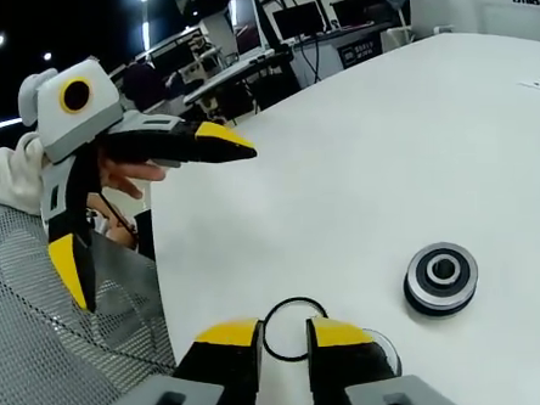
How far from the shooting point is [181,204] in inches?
13.89

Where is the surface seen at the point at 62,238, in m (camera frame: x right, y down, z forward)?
(-0.126, 0.023, 0.118)

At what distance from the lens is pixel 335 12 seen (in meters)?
2.639

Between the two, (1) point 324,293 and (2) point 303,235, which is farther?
(2) point 303,235

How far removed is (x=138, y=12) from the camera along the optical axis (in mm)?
2993

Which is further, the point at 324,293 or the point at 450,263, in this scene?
the point at 324,293

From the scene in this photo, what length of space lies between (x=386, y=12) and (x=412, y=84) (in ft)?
7.358

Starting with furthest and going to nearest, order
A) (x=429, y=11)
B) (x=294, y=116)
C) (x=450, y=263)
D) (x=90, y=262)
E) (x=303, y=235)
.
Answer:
(x=429, y=11), (x=294, y=116), (x=303, y=235), (x=90, y=262), (x=450, y=263)

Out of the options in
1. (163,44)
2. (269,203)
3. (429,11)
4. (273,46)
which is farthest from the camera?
(163,44)

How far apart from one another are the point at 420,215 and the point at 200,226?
225 millimetres

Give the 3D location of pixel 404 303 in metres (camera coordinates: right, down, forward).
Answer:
(0.077, 0.059, 0.126)

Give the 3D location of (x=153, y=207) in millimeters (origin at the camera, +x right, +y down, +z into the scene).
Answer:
(-192, 9, 396)

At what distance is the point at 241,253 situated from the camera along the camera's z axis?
0.222m

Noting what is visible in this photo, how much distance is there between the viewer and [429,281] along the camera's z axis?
4.35 inches

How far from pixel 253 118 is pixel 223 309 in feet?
1.497

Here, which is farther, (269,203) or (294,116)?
(294,116)

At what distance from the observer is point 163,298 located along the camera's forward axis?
0.709 ft

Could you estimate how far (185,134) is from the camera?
176mm

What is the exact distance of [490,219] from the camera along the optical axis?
13.2 centimetres

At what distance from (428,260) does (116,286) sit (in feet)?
0.855

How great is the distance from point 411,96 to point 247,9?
54.7 centimetres

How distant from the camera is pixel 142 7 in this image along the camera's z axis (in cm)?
284.1

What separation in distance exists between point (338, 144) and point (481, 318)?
0.249 metres
